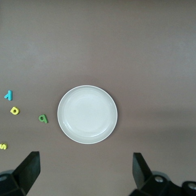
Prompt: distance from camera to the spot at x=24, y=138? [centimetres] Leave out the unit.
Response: 56.9

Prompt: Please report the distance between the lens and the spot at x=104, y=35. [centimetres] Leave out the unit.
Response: 50.9

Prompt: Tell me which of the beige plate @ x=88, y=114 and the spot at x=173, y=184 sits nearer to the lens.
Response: spot at x=173, y=184

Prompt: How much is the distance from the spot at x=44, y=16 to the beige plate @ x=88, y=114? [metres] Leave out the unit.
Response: 0.353

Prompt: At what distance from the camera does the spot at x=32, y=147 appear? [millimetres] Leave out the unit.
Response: 572

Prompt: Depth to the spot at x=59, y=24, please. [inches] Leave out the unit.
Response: 20.1

